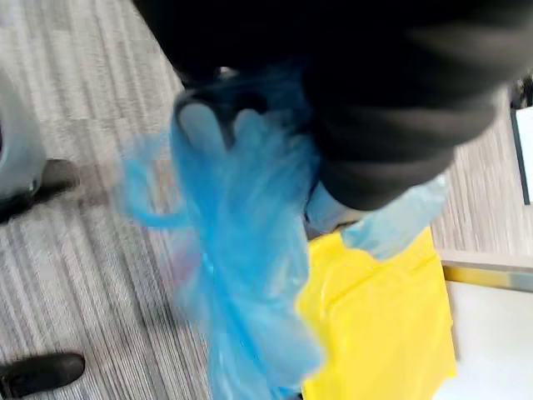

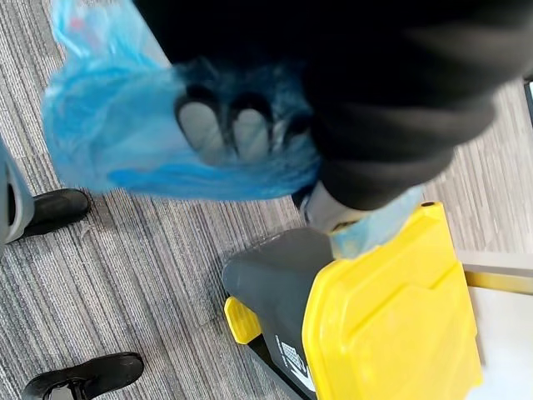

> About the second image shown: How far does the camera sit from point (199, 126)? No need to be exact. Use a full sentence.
Judging by eye, point (199, 126) is 79 millimeters from the camera.
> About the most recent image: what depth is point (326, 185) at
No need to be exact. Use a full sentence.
Along the camera's viewing axis, point (326, 185) is 79 millimeters out.
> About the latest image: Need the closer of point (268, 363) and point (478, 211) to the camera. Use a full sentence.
Comparing point (268, 363) and point (478, 211), the smaller distance from the camera belongs to point (268, 363).
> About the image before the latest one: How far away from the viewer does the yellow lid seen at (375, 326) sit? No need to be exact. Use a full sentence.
The distance between the camera and the yellow lid seen at (375, 326) comes out to 338 millimeters.
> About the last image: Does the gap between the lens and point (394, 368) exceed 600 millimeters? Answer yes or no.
no
